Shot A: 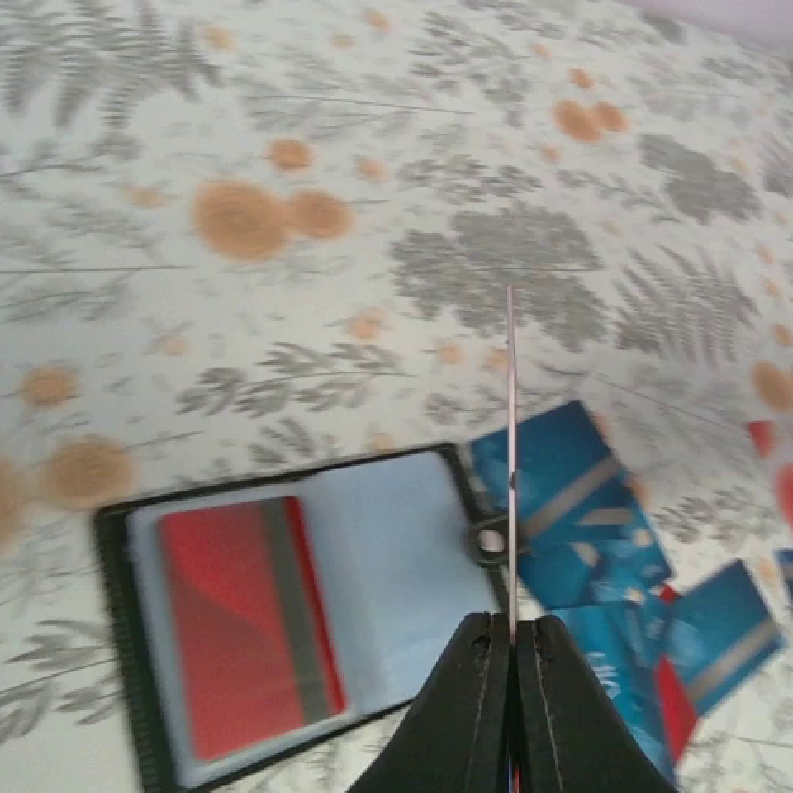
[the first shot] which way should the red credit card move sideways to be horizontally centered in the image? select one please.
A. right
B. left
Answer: A
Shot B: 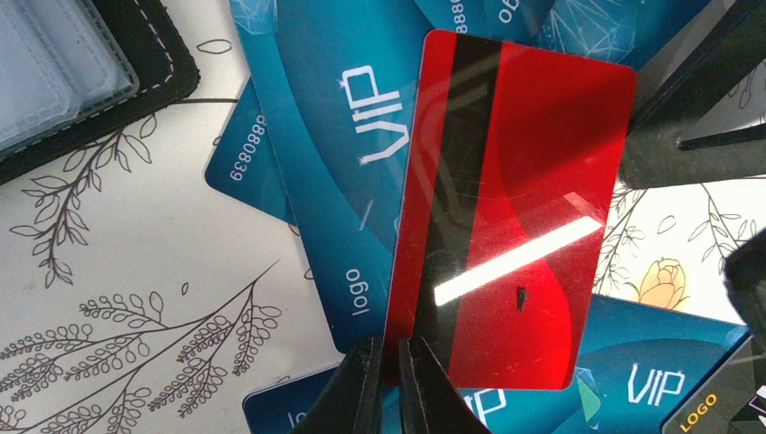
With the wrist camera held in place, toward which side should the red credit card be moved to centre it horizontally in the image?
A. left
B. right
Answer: A
